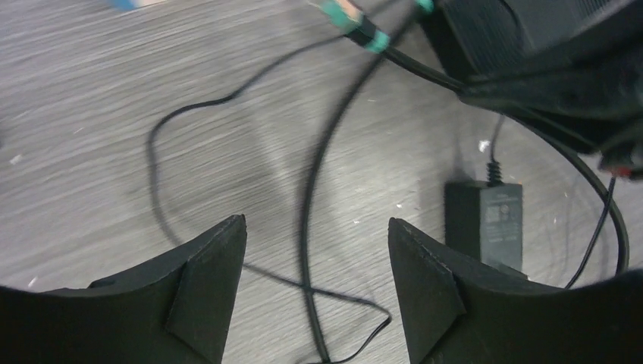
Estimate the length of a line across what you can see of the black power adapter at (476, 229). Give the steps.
True size ≈ 4.9 cm
Opposite edges: (446, 230), (521, 228)
Size in the image = √((521 - 446)² + (230 - 228)²) = 75 px
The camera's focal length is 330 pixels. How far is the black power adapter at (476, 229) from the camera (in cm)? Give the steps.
Distance = focal length × true size / size in the image = 330 × 4.9 / 75 = 21.6 cm
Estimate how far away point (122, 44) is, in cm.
19.1
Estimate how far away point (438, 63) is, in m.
0.24
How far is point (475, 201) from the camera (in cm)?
21.5
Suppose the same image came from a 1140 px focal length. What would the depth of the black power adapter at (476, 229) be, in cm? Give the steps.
Distance = focal length × true size / size in the image = 1140 × 4.9 / 75 = 74.5 cm
